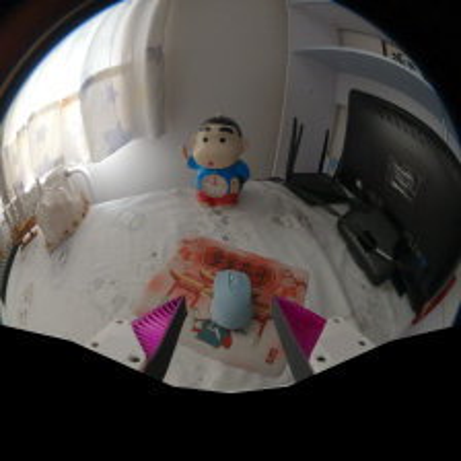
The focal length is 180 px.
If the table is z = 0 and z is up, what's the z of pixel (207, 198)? ~20 mm
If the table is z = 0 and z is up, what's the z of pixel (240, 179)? ~80 mm
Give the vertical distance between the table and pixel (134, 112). ~226 mm
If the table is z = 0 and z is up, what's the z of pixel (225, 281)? ~41 mm
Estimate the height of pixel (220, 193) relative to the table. ~43 mm
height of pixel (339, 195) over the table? ~29 mm
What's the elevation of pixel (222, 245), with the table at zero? ~0 mm
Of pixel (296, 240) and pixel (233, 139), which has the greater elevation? Pixel (233, 139)
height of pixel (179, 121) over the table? ~159 mm
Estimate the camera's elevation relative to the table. ~279 mm
